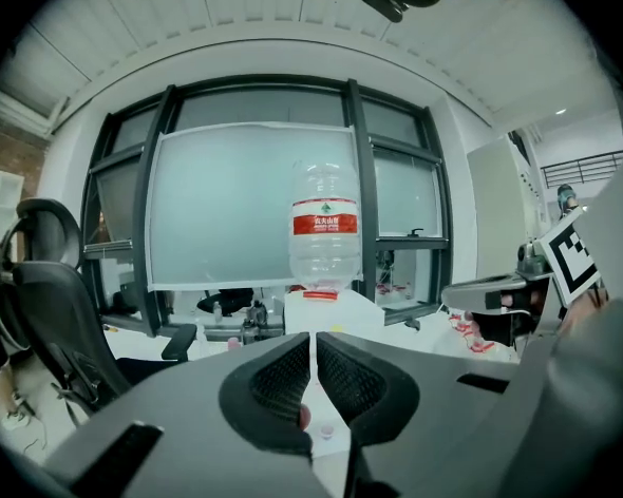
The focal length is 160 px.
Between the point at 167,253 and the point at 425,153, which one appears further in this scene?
the point at 425,153

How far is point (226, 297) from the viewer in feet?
4.895

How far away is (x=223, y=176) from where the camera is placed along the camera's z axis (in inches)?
37.33

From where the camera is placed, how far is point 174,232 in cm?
89.2

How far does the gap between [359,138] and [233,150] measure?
91.7 centimetres

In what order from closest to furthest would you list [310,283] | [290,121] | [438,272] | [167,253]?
1. [310,283]
2. [167,253]
3. [290,121]
4. [438,272]

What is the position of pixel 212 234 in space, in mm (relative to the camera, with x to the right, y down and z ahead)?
(-650, -98, 950)

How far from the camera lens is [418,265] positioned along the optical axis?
59.13 inches

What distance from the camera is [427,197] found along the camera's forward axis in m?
1.250

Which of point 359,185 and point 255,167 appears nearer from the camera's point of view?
point 255,167

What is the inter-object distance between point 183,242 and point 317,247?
1000mm

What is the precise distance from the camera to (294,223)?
48.4 centimetres

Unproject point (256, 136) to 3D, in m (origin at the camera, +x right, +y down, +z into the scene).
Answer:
(-0.394, -0.814, 0.982)

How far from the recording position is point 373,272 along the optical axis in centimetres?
107.1

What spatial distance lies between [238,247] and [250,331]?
534 mm

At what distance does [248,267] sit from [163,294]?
77.0 cm

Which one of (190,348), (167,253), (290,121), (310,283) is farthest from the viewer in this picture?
(290,121)

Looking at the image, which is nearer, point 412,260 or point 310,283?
point 310,283

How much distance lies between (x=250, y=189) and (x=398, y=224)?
1128 millimetres

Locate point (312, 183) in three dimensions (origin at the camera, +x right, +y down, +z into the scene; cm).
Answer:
(0.2, -19.0, 44.1)

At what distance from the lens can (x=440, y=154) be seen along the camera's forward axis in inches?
47.31

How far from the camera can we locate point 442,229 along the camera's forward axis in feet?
4.095

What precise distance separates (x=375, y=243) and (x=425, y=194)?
2.503 ft
